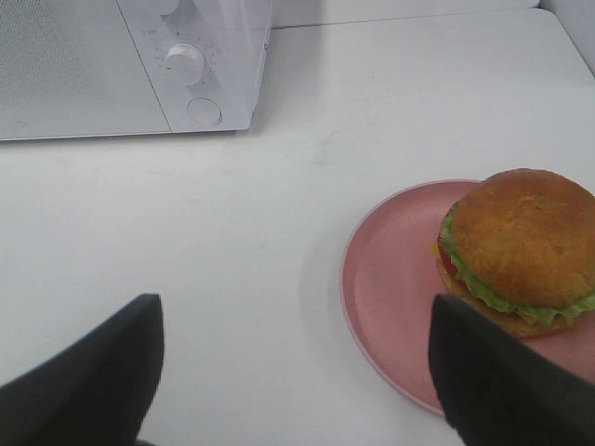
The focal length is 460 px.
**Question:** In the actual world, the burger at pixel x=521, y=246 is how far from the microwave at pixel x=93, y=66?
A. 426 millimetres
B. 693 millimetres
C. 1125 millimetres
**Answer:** A

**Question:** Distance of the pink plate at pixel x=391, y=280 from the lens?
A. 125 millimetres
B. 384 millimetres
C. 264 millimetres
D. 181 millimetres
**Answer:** B

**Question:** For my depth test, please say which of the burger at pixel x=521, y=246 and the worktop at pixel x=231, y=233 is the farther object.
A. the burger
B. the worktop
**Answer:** B

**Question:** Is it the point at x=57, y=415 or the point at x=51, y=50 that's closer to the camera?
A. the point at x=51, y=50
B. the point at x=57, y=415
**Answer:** B

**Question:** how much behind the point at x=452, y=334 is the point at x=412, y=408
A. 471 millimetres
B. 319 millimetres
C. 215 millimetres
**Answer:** C

